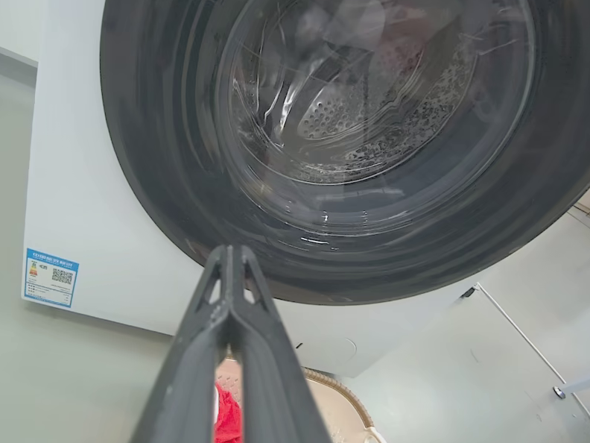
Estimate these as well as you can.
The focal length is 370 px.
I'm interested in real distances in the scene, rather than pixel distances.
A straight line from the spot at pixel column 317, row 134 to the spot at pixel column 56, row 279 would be 0.424 m long.
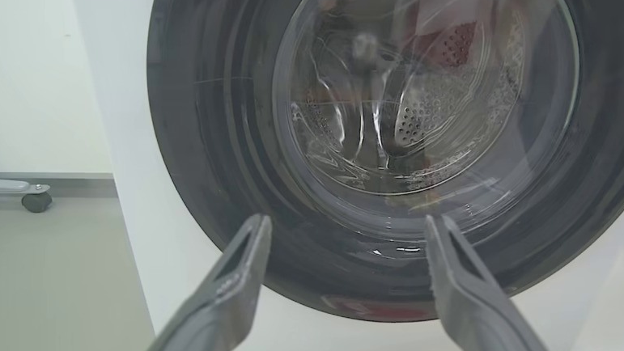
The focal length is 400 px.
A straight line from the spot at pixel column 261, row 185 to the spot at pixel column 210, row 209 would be 0.055 m long.
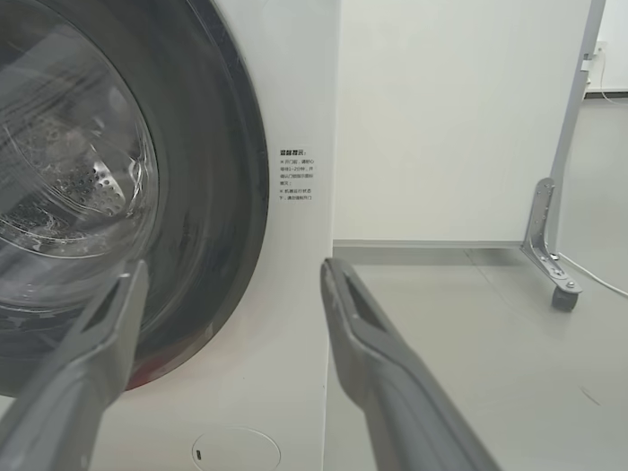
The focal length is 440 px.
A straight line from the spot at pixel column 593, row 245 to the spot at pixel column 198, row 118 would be 1.244 m long.
